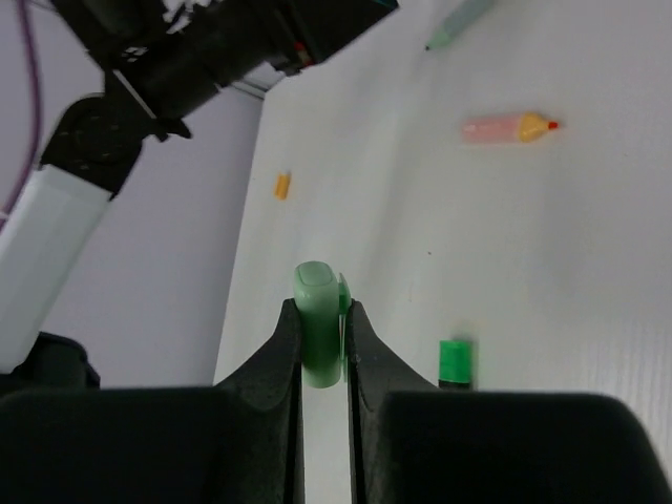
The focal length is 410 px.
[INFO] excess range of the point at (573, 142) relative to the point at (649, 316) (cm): 5.7
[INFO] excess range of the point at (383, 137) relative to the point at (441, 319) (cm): 12.7
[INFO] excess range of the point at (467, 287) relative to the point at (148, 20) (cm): 5.5
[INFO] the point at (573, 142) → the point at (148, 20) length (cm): 31.9
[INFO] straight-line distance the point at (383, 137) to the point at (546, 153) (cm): 21.7
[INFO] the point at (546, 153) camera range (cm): 31.0
